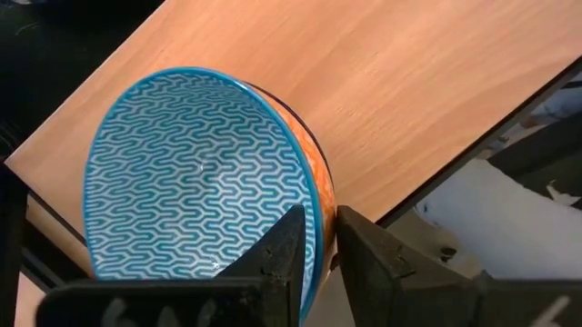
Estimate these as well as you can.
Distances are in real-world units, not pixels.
I'd like to know the distance between the point at (508, 226) and the point at (223, 185).
Answer: About 461 mm apart.
How far into the scene is the point at (238, 71), counting from the camera?
Answer: 186 mm from the camera.
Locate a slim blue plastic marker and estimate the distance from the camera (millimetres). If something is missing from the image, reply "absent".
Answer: absent
Report the depth value at the light-wood shelf seen at (409, 82). If something is missing from the image, reply "absent".
Answer: About 181 mm.
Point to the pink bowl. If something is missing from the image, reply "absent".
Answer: absent
At which pixel can you see a light blue patterned bowl, and how far away, in millimetres? If something is missing from the image, reply "absent".
Answer: (191, 173), 149 mm
